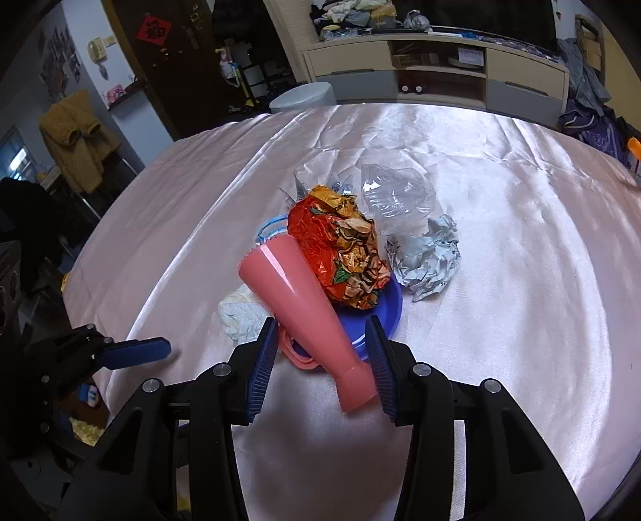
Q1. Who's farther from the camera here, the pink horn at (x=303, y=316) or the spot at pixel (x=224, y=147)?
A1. spot at pixel (x=224, y=147)

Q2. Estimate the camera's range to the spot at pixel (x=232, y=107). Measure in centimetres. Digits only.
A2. 190.3

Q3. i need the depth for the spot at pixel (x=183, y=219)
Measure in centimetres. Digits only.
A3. 26.9

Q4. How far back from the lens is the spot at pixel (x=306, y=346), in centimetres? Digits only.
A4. 11.2

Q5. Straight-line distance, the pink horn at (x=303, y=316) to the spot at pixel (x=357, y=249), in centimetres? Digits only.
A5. 4.3

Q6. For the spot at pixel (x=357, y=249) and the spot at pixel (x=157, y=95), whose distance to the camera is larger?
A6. spot at pixel (x=157, y=95)

